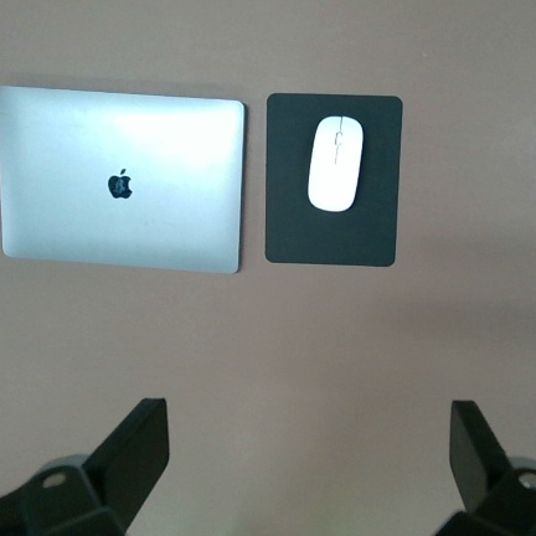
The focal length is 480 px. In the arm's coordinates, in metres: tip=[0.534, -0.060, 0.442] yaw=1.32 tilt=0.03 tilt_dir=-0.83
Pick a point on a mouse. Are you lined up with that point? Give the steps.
Mouse: at (335, 164)
Going straight down, the gripper lands at: (337, 251)
Gap right in the image ≈ 0.000 m
Gap up in the image ≈ 0.107 m
Image right, in the arm's axes = (cos(yaw), sin(yaw)) = (cos(1.32), sin(1.32)) = (0.248, 0.969)
Image up, in the arm's axes = (-sin(yaw), cos(yaw)) = (-0.969, 0.248)
Move = gap right × image right + gap up × image up = 0.000 × (0.248, 0.969) + 0.107 × (-0.969, 0.248) = (-0.104, 0.027) m
New position = tip + move = (0.534, -0.060) + (-0.104, 0.027) = (0.430, -0.033) m
Length of the move = √((-0.104)² + 0.027²) = 0.107 m
Lined up (within 0.02 m)? 0.107 ≥ 0.02, so no
